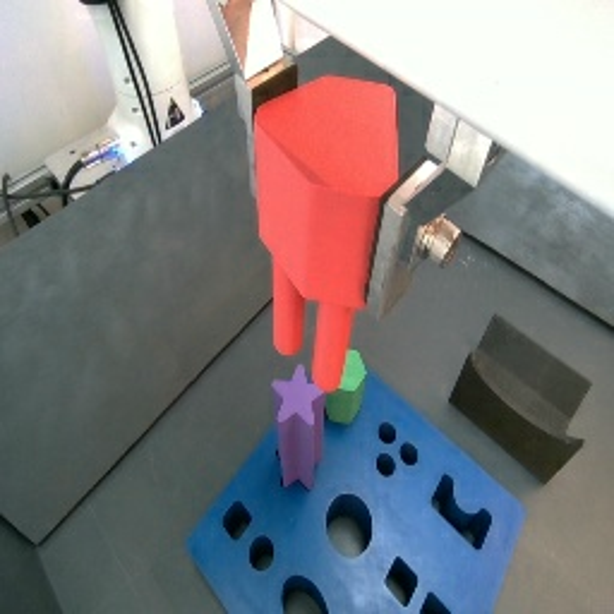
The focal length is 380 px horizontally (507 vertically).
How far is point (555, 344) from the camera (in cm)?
50.8
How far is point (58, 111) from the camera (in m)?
0.739
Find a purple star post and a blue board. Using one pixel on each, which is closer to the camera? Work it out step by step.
Purple star post: at (298, 404), depth ≈ 29.8 cm
Blue board: at (437, 531), depth ≈ 34.5 cm
Comparison: 29.8 < 34.5
Answer: purple star post
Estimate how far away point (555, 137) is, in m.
0.063
